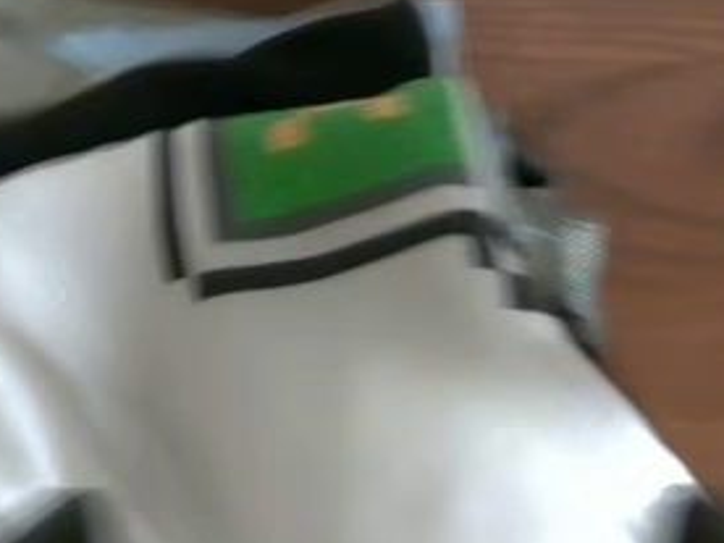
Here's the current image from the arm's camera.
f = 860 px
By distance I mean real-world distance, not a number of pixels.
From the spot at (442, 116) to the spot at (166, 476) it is 107 millimetres.
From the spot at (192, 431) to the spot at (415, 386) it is 51 millimetres.
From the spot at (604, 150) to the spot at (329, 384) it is 203 millimetres.
